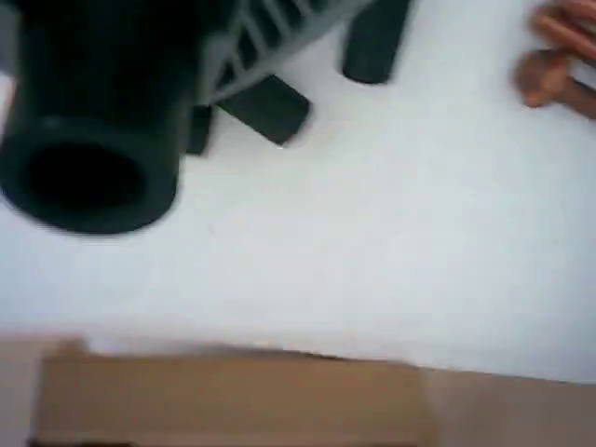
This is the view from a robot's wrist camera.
[request] What's the range from the camera to the spot at pixel column 558, row 386? Use cm.
[reply] 23.4 centimetres.
[request] What is the distance between the camera and the spot at pixel column 445, row 361? Use cm.
[reply] 25.1 centimetres.
[request] What distance is the spot at pixel column 521, row 387 from the camera at? Use cm.
[reply] 23.7 centimetres.
[request] Report the depth value at the spot at pixel column 563, row 337. Use cm.
[reply] 25.0 centimetres.
[request] From where this photo was taken, how far away is the spot at pixel column 572, row 322? Use cm.
[reply] 25.5 centimetres.
